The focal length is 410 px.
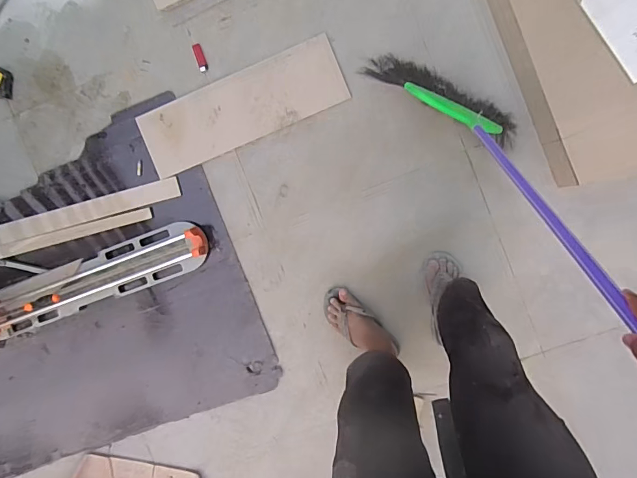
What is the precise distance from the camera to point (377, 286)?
115.0 cm

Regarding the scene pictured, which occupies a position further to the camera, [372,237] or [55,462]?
[55,462]

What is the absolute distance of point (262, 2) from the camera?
3.610 ft

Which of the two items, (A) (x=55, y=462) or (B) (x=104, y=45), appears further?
(A) (x=55, y=462)

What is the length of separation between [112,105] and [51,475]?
1.150m

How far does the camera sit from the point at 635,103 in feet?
3.251

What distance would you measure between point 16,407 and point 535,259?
1558mm

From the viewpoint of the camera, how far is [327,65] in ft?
3.490

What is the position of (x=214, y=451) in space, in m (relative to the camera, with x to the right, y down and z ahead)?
(-0.307, 0.620, 1.225)

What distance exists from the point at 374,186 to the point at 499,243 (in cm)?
36.9

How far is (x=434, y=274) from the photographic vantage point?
3.613 feet

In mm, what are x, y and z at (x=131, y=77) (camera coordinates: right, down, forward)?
(-538, -467, 1136)

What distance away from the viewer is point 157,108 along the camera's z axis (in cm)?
113.0

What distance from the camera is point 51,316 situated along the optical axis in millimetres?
1179

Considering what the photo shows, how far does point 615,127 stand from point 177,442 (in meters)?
1.470

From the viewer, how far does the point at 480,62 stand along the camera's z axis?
1069 millimetres

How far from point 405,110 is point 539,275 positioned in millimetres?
560

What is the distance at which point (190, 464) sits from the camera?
1231 millimetres

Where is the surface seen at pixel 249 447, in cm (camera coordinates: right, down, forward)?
(-20.0, 60.2, 121.3)

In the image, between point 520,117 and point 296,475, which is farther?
point 296,475

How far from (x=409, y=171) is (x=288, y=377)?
0.672 metres
